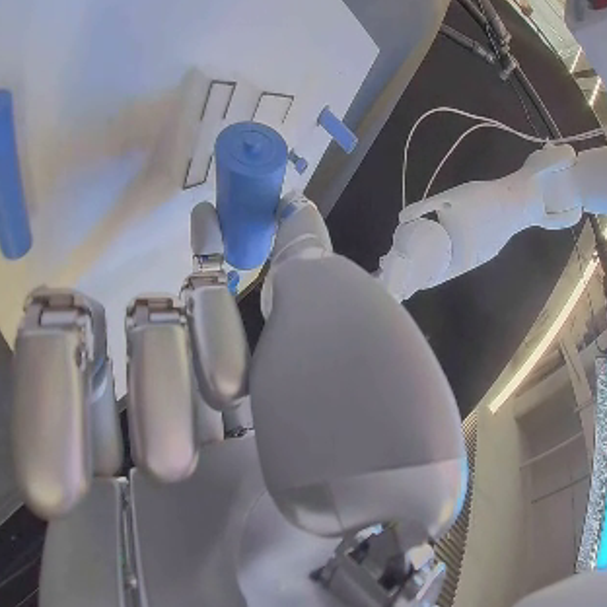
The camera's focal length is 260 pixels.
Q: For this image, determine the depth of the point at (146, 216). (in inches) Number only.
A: 5.5
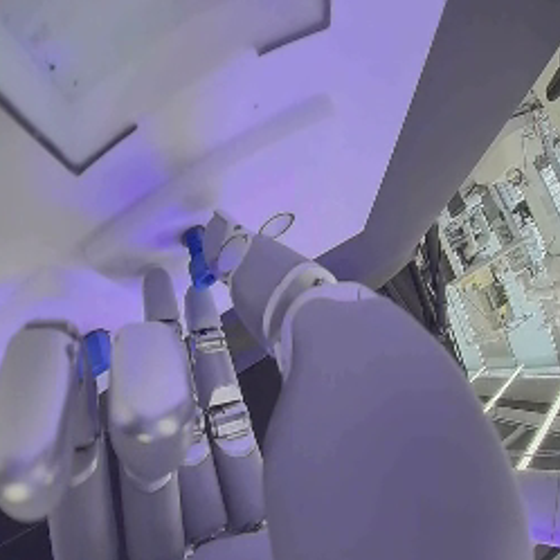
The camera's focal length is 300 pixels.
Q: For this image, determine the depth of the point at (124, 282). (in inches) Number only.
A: 5.5
